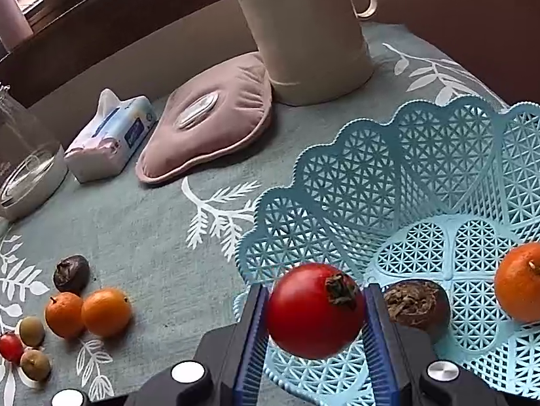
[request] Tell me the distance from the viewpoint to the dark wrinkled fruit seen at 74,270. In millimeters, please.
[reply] 327 mm
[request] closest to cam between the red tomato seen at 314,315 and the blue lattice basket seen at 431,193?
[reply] The red tomato
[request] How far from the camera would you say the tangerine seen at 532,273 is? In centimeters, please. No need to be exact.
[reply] 17 cm
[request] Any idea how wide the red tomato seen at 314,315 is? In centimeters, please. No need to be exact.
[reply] 3 cm
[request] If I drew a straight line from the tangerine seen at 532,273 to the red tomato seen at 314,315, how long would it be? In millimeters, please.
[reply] 121 mm
